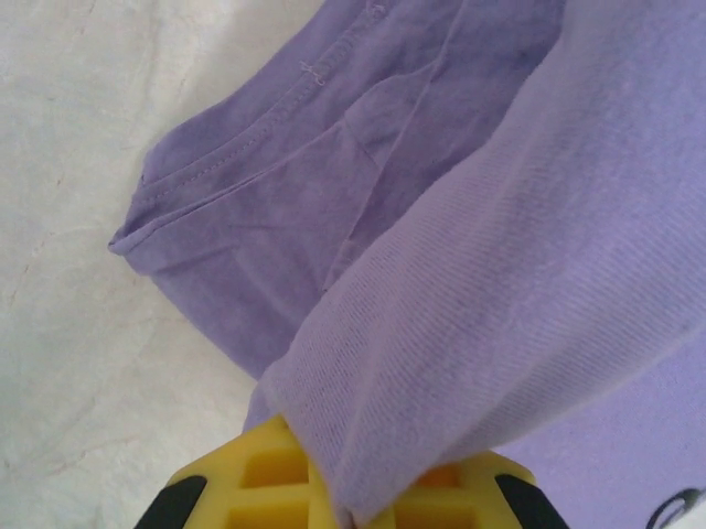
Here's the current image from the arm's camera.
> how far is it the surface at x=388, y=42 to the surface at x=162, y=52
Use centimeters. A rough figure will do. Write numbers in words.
ten centimetres
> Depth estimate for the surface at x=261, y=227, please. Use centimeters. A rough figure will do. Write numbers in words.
nineteen centimetres
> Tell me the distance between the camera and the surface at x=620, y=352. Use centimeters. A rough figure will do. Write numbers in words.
six centimetres
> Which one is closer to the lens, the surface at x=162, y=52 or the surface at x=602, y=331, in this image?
the surface at x=602, y=331
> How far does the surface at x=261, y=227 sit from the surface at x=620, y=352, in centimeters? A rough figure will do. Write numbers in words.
fifteen centimetres
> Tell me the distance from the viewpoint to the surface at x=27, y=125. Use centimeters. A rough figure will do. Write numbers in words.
nineteen centimetres
